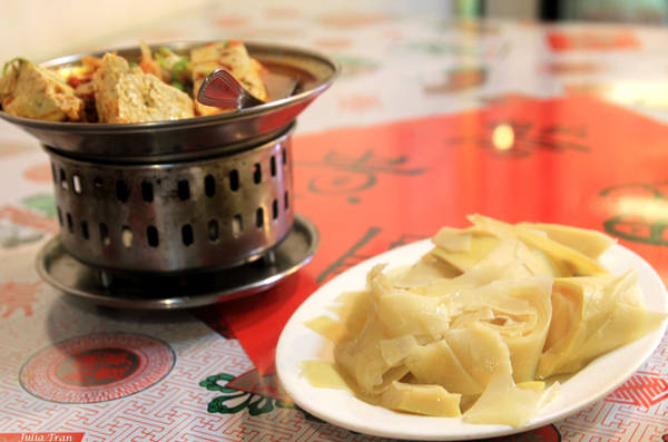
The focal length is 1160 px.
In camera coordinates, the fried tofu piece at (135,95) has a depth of 665 millimetres.
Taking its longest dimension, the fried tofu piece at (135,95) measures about 62 millimetres.
